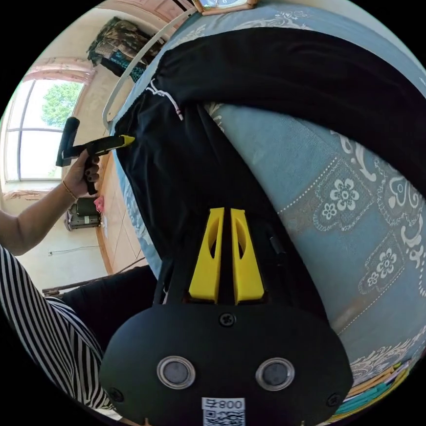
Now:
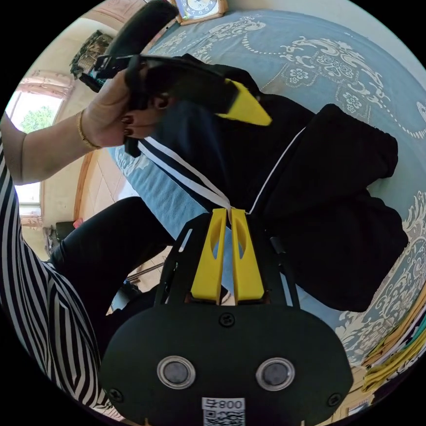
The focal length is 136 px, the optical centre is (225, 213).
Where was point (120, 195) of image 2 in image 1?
hidden
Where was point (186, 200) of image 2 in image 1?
hidden
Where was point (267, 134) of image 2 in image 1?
hidden
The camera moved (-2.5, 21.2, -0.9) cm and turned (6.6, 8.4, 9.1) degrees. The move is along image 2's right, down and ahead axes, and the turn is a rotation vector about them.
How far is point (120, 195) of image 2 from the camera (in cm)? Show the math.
Same point in image 1: hidden, so can't triangulate
Depth ≈ 114.4 cm
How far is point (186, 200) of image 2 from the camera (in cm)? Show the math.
Same point in image 1: hidden, so can't triangulate
Depth ≈ 19.4 cm
